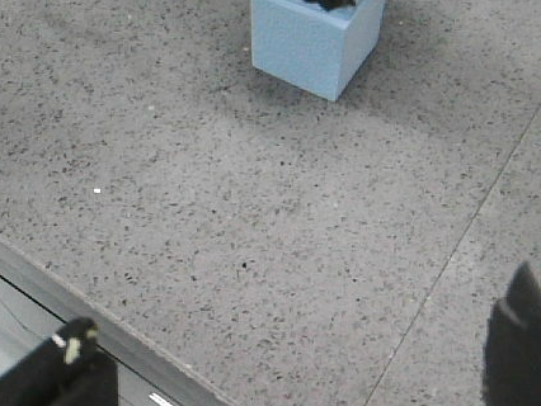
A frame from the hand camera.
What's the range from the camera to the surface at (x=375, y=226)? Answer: About 33.4 centimetres.
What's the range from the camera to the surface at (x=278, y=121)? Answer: About 37.1 centimetres.
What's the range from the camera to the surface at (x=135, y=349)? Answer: About 31.6 centimetres.
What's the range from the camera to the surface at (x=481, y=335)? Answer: About 30.5 centimetres.
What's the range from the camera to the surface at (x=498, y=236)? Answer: About 33.3 centimetres.
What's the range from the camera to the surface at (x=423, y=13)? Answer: About 42.3 centimetres.
